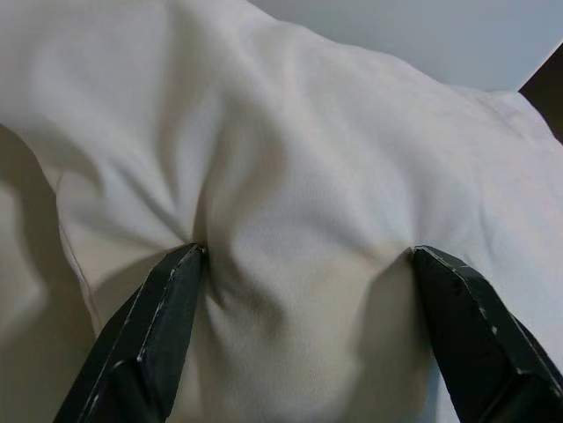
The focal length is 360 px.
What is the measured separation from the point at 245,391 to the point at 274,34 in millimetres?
109

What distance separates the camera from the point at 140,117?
4.04 inches

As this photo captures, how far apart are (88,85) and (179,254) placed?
0.176 feet

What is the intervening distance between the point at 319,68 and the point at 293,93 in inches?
0.77

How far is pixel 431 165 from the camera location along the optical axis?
116 mm

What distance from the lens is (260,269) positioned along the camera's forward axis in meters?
0.10

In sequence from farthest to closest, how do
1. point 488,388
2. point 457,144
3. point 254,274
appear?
point 457,144
point 254,274
point 488,388

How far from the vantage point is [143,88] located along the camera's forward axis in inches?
4.07

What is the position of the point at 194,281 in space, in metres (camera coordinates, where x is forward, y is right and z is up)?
(0.098, -0.025, -0.019)

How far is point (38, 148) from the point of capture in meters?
0.10

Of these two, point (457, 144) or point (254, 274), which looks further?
point (457, 144)

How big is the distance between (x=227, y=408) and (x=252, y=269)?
3.5cm

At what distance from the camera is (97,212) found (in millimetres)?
100

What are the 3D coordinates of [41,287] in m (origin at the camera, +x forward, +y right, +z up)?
(0.117, -0.079, -0.025)

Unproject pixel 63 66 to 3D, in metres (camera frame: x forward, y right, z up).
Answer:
(0.098, -0.061, 0.040)

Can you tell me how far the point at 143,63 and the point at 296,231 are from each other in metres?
0.07

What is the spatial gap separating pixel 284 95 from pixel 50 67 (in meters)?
0.06

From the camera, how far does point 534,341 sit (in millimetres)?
72

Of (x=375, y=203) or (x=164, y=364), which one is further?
(x=375, y=203)

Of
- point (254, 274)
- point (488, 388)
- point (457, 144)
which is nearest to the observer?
point (488, 388)

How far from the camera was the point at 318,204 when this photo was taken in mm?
97

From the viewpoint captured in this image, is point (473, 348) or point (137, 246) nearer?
point (473, 348)

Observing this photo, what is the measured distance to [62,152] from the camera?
0.10 metres
